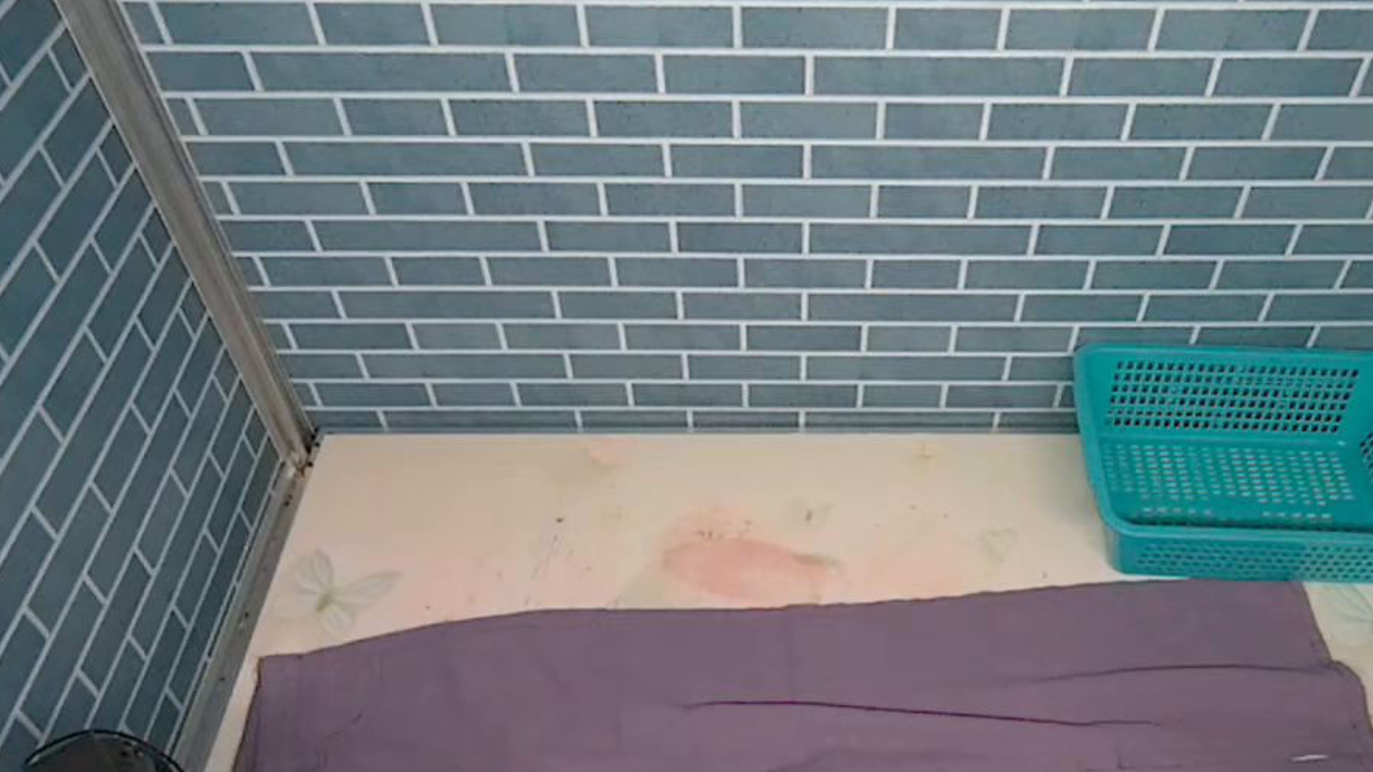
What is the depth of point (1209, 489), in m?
1.194
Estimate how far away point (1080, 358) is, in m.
1.170
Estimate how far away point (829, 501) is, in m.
1.178
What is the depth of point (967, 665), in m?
1.052
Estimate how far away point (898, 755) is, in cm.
97.8
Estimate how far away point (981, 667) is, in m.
1.055
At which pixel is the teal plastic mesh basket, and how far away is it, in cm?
(1197, 462), 121.7 cm
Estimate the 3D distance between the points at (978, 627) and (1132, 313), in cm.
35.9
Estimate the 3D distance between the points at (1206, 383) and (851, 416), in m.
0.376
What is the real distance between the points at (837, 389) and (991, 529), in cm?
22.8
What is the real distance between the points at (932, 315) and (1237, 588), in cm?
40.0
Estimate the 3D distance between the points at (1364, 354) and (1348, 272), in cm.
11.2
